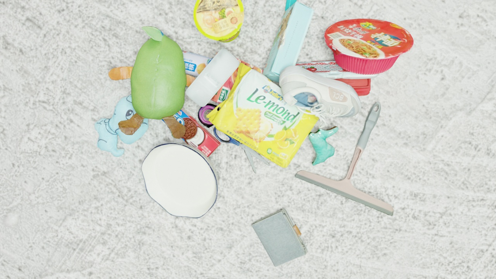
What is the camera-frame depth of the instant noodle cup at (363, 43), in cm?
81.2
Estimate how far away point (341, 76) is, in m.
0.795
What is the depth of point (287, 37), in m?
0.803
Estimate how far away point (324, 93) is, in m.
0.759
